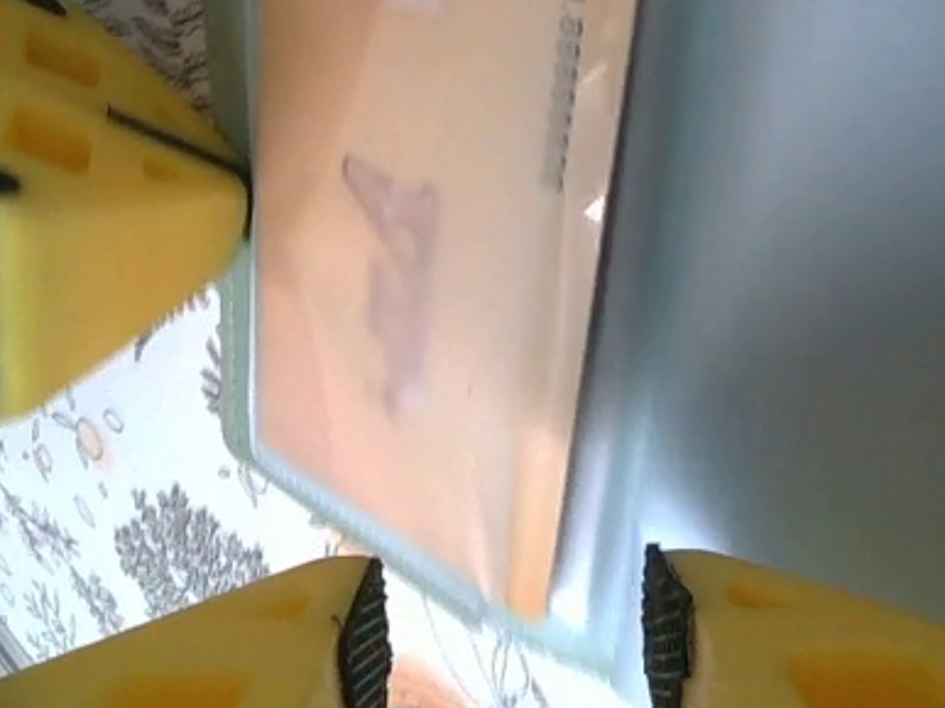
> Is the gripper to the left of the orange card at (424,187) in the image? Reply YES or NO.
NO
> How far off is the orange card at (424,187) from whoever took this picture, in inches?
4.4 in
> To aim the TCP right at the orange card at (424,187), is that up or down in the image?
Up
